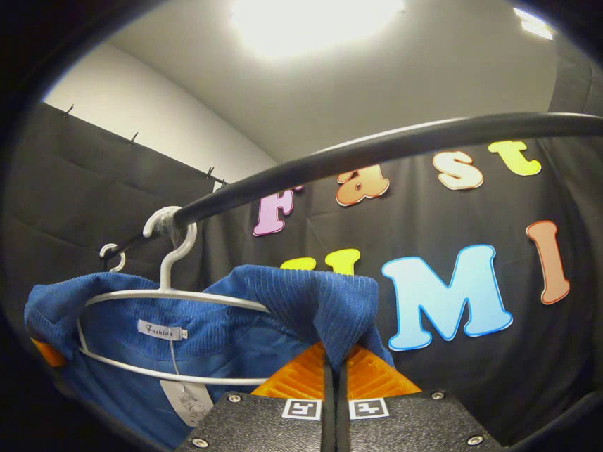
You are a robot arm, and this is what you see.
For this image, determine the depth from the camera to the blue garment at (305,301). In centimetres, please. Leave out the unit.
13.6
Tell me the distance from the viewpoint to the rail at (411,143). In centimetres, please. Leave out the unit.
9.1
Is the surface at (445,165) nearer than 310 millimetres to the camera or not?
No.
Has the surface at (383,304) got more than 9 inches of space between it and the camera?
Yes.
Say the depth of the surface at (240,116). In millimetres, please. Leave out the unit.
2265
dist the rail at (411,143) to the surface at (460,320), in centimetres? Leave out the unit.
59.7
